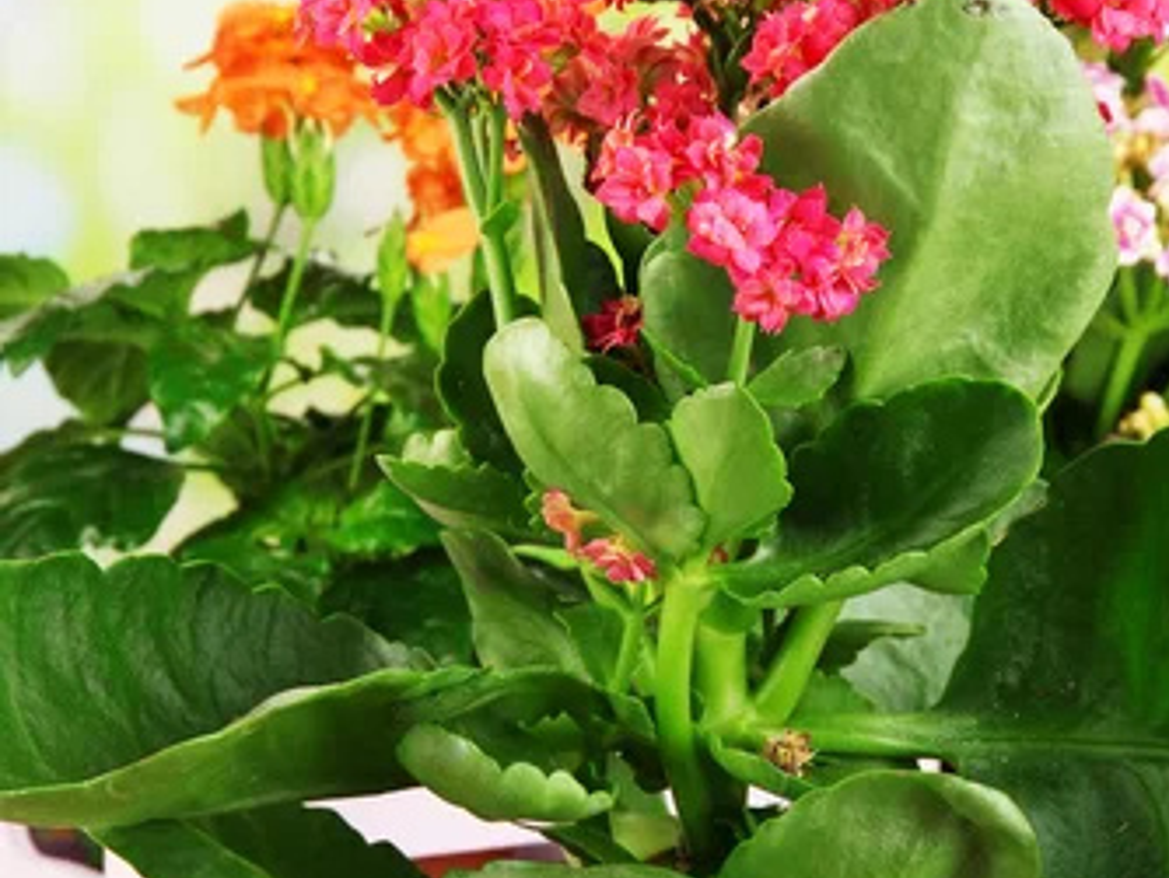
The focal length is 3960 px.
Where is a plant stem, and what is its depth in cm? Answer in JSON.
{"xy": [680, 711], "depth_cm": 85.7}
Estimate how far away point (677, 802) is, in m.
0.879
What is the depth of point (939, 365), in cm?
84.6
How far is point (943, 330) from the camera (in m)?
0.845
